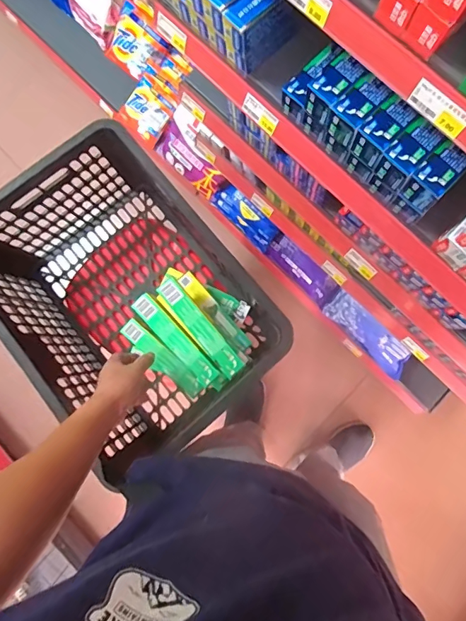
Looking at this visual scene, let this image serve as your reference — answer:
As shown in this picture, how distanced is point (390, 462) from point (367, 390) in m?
0.197

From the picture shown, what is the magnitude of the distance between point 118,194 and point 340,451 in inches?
34.96

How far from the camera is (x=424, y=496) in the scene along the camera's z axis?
1168mm

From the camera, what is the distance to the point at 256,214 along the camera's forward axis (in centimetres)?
114.2

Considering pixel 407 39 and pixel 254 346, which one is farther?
pixel 254 346

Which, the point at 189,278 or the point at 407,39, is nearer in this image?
the point at 407,39

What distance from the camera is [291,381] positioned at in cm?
134.2

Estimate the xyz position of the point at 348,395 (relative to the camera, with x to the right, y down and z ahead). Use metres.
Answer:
(0.349, 0.246, 1.305)

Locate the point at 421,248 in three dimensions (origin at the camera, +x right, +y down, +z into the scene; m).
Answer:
(0.277, -0.092, 0.605)

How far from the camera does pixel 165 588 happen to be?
31.0cm

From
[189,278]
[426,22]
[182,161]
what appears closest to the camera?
[426,22]

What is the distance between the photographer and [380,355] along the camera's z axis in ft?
3.579

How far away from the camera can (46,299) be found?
90.2cm

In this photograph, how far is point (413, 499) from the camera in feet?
3.888

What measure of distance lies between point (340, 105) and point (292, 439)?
1.079 meters

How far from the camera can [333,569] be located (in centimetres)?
37.0

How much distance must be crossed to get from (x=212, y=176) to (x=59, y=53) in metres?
0.760

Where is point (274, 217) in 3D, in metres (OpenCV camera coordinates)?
(0.096, -0.215, 0.966)

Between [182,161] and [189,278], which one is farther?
[182,161]

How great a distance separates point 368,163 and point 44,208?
0.592 m

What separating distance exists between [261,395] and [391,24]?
1055 mm

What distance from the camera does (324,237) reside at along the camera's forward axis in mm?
891

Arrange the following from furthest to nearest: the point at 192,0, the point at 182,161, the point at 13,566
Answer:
the point at 182,161
the point at 192,0
the point at 13,566
